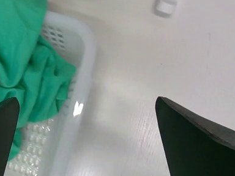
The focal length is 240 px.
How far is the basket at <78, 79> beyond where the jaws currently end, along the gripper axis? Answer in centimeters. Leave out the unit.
8.5
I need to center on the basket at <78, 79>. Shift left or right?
left
